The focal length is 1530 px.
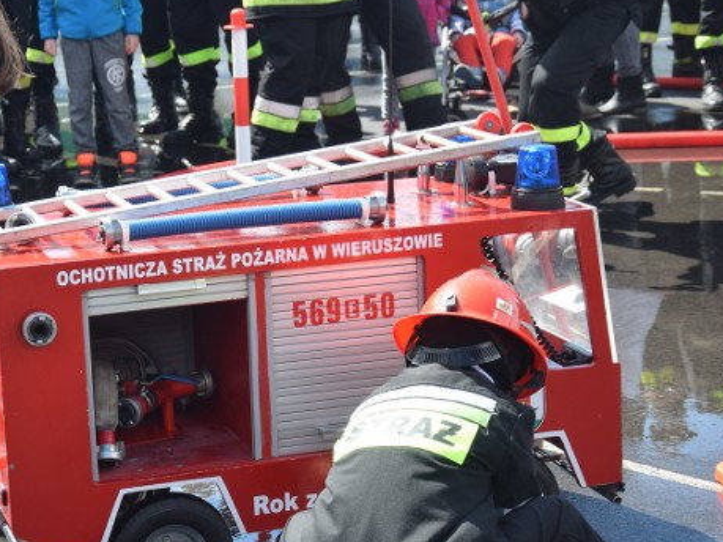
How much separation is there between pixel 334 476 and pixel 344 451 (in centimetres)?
7

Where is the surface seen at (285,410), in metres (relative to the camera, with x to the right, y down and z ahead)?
(-0.23, 0.42, 4.58)

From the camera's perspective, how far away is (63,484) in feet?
14.3

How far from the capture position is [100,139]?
11.1 m

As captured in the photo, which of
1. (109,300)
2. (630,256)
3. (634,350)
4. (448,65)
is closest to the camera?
(109,300)

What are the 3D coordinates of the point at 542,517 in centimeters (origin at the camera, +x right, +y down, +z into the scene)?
(45, 61, 382)

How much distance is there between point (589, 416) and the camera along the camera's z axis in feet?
15.9

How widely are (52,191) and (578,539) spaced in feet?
20.7

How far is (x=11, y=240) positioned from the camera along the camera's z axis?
14.6 feet

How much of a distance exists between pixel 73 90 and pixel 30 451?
5.94 meters

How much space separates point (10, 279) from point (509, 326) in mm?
1389

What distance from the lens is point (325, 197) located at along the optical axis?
5122 millimetres

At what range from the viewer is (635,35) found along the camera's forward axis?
1128 cm

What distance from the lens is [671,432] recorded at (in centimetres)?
578

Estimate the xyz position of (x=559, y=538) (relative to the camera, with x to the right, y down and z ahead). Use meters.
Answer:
(0.49, 0.67, 3.86)

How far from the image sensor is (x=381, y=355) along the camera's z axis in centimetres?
469

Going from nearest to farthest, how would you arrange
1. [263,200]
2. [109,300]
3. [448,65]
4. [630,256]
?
[109,300]
[263,200]
[630,256]
[448,65]

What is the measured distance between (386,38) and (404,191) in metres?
4.13

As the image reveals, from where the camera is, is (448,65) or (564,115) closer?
(564,115)

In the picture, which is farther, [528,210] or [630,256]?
[630,256]

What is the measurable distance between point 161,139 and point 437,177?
5930 mm

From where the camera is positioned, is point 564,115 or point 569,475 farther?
point 564,115

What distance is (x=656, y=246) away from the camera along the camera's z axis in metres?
8.20
